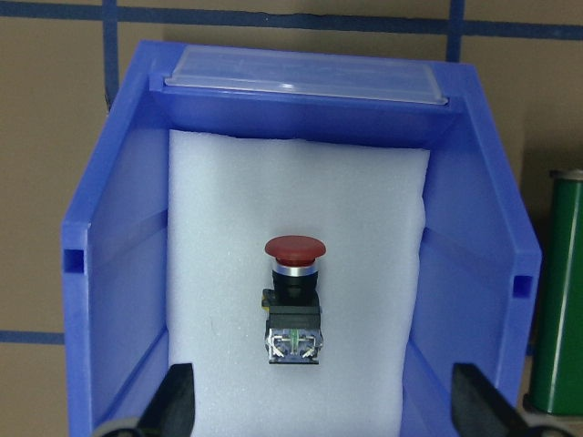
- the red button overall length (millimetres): 36
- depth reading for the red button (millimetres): 252
